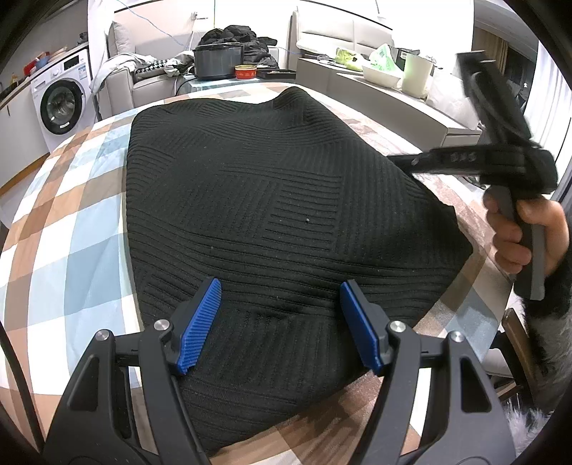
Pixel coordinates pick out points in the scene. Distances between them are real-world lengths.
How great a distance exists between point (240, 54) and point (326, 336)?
1.422 meters

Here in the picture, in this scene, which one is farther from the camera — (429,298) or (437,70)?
(437,70)

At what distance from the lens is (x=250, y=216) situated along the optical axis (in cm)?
15.9

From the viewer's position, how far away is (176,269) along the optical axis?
0.128 m

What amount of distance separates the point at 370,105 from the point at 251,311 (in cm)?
64.0

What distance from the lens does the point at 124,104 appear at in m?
1.253

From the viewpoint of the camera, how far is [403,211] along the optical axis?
0.155 m

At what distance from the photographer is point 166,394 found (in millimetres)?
42

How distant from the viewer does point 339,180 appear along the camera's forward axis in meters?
0.185

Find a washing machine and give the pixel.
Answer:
[61, 104]

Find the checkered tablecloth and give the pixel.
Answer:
[72, 250]

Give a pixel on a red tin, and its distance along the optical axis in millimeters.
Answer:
(246, 72), 999 millimeters

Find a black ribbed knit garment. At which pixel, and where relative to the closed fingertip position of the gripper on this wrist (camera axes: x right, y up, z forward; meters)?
[272,200], offset (-0.006, 0.054, 0.040)

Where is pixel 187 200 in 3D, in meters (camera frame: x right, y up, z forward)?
(-0.075, 0.020, 0.167)

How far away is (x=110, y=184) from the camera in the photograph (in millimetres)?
226

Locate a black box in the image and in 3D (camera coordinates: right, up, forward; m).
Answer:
[219,61], at (-0.336, 0.914, 0.943)

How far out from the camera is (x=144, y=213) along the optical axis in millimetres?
153

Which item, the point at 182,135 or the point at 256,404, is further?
the point at 182,135

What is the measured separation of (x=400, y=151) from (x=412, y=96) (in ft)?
1.391

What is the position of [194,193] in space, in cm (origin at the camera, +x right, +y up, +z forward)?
(-7.1, 2.7, 17.3)

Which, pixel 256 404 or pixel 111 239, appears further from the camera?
pixel 111 239

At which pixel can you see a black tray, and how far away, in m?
(276, 73), 1.056 m

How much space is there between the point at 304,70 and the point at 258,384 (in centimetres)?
119.9
